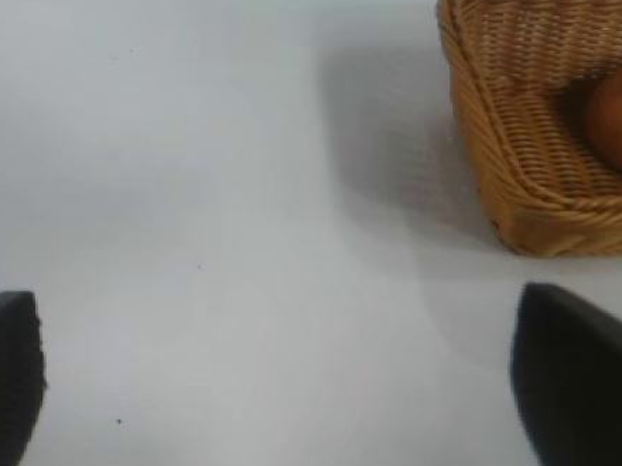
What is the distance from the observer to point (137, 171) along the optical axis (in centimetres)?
44.7

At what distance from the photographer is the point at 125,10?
54.5 centimetres

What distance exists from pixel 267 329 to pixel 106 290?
0.292 feet

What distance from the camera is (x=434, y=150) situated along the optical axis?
483 millimetres

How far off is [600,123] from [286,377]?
0.256 m

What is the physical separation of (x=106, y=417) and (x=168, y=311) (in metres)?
0.063

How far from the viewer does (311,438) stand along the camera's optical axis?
35.1 cm

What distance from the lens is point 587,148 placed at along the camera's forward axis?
1.574 ft

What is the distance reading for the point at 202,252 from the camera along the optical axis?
413 millimetres

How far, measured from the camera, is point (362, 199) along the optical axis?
0.451 meters

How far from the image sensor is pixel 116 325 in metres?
0.379

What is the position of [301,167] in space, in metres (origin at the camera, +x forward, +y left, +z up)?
(0.463, 0.006, 0.042)

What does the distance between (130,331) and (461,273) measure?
0.186 m

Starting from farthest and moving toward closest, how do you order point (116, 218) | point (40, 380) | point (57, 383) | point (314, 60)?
point (314, 60)
point (116, 218)
point (57, 383)
point (40, 380)

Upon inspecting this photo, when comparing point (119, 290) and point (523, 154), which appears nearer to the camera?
point (119, 290)

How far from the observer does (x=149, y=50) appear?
1.709ft

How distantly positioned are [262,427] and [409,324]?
97 mm

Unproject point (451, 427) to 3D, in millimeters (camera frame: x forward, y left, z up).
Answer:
(361, -67, -93)

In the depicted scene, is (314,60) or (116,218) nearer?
(116,218)

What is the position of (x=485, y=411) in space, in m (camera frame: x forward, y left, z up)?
(0.367, -0.085, -0.087)

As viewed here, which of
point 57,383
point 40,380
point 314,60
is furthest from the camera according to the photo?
point 314,60

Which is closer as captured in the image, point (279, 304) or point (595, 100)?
point (279, 304)

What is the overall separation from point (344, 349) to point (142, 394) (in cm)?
10.3
